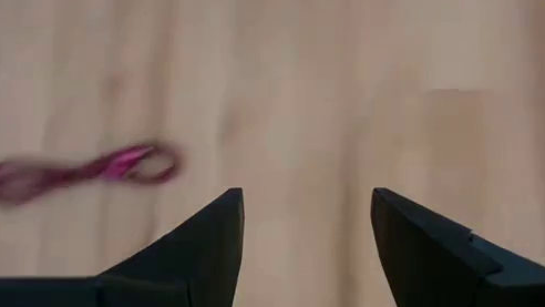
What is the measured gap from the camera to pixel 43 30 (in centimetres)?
27.7

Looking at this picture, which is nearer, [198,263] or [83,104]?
[198,263]

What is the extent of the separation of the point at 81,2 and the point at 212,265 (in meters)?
0.28

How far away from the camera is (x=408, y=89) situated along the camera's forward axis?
24.2cm

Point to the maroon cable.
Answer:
(82, 173)

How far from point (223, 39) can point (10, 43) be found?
17.2 centimetres

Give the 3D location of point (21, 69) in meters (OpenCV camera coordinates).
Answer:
(-0.196, -0.066, 0.279)

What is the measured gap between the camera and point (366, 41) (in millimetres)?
246

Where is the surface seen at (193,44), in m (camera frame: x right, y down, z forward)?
(-0.058, -0.080, 0.261)

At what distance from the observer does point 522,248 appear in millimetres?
232

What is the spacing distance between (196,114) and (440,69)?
0.17 metres

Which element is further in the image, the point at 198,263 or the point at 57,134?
the point at 57,134

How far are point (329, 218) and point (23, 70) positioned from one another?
25.9cm

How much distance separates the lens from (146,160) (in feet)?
0.87

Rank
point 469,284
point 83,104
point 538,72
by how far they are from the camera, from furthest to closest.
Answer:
point 83,104 → point 538,72 → point 469,284

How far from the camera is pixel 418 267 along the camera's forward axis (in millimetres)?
80

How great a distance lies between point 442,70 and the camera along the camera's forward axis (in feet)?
0.79

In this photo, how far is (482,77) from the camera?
23.6 cm
